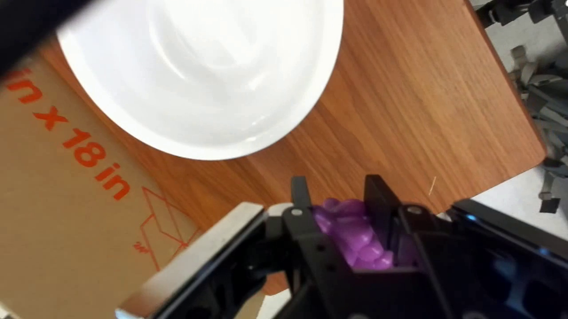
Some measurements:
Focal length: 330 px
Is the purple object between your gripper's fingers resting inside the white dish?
No, the purple object is outside the white dish.
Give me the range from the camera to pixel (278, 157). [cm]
34.3 centimetres
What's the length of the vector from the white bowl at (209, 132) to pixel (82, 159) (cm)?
13.7 centimetres
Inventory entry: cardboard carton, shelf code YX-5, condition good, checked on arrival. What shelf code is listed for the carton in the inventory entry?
YX-5
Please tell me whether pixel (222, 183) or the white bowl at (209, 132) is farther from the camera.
pixel (222, 183)
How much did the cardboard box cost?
I can't tell what the cardboard box cost from this photo.
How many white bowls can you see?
One.
